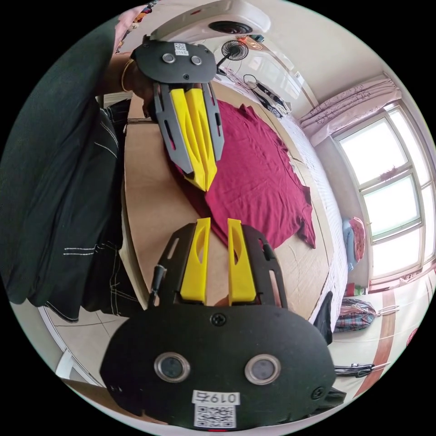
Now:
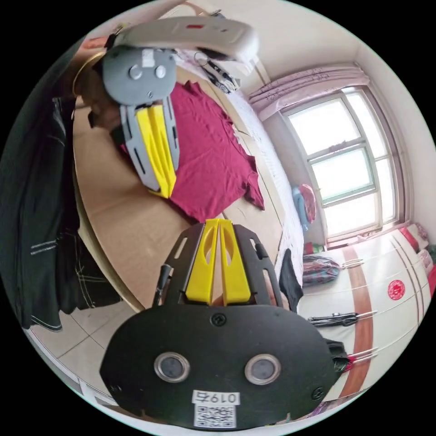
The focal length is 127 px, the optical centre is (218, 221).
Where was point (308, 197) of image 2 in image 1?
[358, 232]
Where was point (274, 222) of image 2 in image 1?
[322, 262]
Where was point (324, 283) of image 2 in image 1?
[355, 330]
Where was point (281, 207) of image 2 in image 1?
[331, 244]
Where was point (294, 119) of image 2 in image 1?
[345, 144]
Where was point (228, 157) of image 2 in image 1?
[284, 189]
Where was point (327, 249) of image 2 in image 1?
[368, 292]
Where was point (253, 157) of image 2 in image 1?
[308, 188]
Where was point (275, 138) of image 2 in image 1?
[328, 165]
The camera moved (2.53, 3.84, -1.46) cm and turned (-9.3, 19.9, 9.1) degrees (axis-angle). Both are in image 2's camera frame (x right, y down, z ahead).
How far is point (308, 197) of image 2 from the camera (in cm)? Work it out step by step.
In image 1: (358, 232)
Lens distortion: too large to triangulate
Depth ≈ 204.7 cm
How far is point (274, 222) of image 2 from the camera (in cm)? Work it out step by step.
In image 1: (322, 262)
Lens distortion: too large to triangulate
Depth ≈ 81.9 cm
